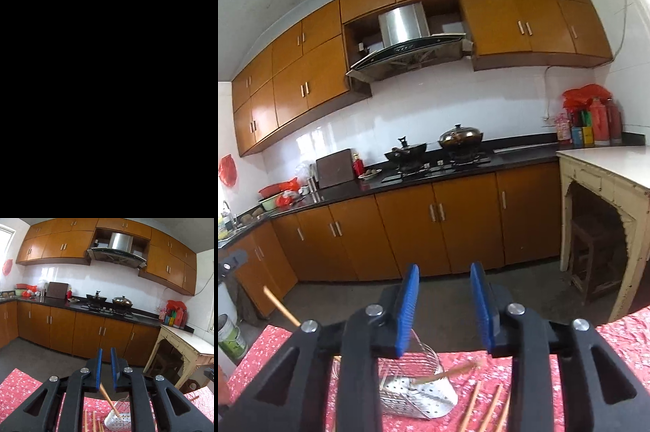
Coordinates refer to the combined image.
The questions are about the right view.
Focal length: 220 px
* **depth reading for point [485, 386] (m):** 0.26
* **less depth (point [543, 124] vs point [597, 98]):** point [597, 98]
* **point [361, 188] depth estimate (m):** 1.43
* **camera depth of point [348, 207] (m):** 1.37
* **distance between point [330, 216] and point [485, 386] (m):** 1.43
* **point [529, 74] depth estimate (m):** 1.35
